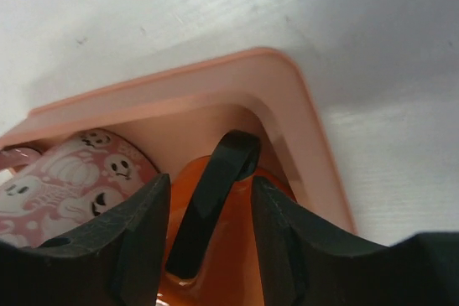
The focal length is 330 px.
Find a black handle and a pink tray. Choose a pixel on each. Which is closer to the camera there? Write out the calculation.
Black handle: at (234, 158), depth ≈ 12.8 cm
Pink tray: at (167, 127), depth ≈ 19.5 cm
Depths: 12.8 < 19.5
Closer to the camera: black handle
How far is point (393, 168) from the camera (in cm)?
16.8
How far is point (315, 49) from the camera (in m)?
0.151
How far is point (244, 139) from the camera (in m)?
0.134
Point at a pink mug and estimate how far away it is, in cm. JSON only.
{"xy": [69, 184], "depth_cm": 17.8}
